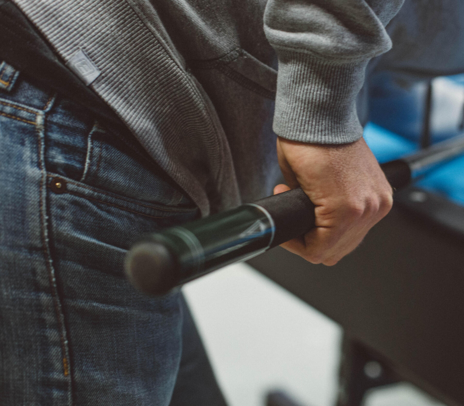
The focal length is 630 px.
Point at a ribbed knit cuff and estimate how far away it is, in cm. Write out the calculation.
Location: (317, 99)
Endpoints: (280, 49), (348, 142)
Size in pixels = √((348 − 280)² + (142 − 49)²) = 115 px
Real size ≈ 9.4 cm
Distance = focal length × real size ÷ size in pixels = 630 × 9.4 ÷ 115 = 51.5 cm
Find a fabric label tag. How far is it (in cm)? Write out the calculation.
Location: (83, 67)
Endpoints: (73, 55), (94, 80)
Size in pixels = √((94 − 73)² + (80 − 55)²) = 33 px
Real size ≈ 2.6 cm
Distance = focal length × real size ÷ size in pixels = 630 × 2.6 ÷ 33 = 49.6 cm
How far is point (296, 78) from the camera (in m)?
0.515
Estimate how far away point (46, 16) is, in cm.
48.9
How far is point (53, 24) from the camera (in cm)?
49.0
